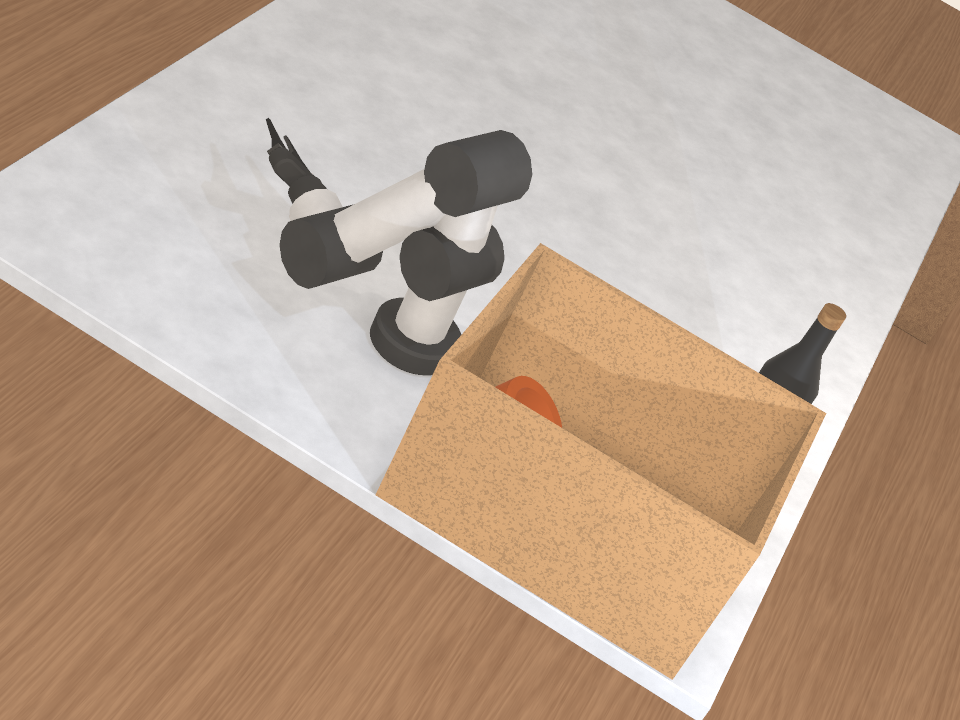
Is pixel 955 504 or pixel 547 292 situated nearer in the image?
pixel 547 292

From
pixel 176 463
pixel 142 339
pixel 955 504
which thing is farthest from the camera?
pixel 955 504

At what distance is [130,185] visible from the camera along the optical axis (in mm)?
2284

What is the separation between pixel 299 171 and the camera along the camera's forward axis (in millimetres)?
2233

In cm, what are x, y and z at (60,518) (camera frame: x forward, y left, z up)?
(302.2, 72.5, -27.4)

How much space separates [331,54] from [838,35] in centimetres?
334.9

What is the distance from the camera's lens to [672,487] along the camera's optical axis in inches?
87.32

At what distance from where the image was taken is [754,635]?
344.5 centimetres

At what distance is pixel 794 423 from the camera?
6.890 feet

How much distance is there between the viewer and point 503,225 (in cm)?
253.2

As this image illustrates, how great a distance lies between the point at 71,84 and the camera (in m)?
3.961

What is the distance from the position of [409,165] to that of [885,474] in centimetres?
185.7

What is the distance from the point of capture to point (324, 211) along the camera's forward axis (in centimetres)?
218.3

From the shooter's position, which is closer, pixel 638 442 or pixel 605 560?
pixel 605 560

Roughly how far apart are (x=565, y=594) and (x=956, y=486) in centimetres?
231.7

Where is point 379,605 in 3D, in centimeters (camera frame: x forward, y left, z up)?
(314.3, 18.1, -44.1)

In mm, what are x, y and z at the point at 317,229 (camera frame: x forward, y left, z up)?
(2132, 198, 159)

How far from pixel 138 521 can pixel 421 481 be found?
1.225m

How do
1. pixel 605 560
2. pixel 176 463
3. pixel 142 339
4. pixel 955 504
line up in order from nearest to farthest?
pixel 605 560 < pixel 142 339 < pixel 176 463 < pixel 955 504

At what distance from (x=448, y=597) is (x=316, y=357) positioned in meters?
1.149

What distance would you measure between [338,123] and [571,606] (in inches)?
35.84

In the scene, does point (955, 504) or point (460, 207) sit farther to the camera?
point (955, 504)

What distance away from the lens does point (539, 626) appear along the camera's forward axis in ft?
10.662
